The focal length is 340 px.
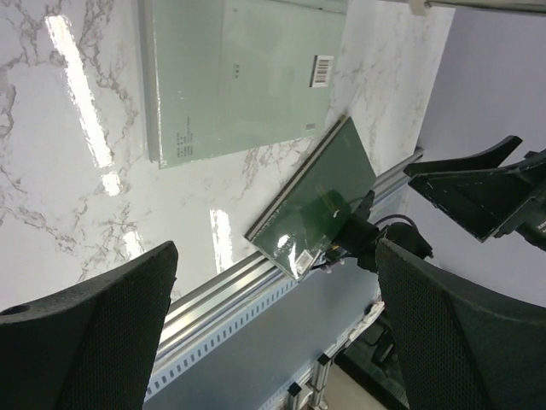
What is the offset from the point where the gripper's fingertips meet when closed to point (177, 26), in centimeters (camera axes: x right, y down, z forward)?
(-7.0, -14.5, 8.5)

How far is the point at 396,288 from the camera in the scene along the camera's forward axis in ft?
0.40

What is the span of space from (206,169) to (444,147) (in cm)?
57.7

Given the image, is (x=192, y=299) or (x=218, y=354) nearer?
(x=192, y=299)

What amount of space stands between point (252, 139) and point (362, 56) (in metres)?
0.21

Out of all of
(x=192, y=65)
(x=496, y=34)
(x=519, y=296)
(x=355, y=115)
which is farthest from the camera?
(x=519, y=296)

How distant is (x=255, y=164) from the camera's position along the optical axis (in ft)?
1.25

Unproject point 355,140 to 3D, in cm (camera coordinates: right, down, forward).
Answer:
(11.1, -9.4, 48.1)

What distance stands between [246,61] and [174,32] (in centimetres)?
6.9

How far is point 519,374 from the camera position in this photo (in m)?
0.06

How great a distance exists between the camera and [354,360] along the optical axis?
4.17 metres

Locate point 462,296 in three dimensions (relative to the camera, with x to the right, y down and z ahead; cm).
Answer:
(4.7, 2.3, 8.5)

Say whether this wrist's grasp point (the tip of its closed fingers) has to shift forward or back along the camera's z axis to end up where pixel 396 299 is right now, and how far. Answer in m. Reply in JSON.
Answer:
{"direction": "back", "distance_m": 0.027}

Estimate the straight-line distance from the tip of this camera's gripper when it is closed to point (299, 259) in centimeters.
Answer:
35.6

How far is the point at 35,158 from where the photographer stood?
0.23m

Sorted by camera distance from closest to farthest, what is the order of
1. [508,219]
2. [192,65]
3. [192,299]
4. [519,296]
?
[192,65] → [508,219] → [192,299] → [519,296]

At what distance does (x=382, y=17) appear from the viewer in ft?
1.40

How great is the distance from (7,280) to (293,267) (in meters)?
0.34

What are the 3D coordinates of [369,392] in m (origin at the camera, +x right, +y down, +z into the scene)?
(1.074, 2.187, 3.882)

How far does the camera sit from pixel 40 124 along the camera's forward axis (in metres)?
0.22

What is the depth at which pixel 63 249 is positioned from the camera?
0.878 feet

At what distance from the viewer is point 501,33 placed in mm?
557

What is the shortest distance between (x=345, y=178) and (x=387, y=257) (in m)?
0.38

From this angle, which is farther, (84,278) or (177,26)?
(84,278)

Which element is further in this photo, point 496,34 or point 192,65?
point 496,34

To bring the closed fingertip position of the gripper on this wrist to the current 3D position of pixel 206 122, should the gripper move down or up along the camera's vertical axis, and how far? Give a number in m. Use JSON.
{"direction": "up", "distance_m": 0.090}
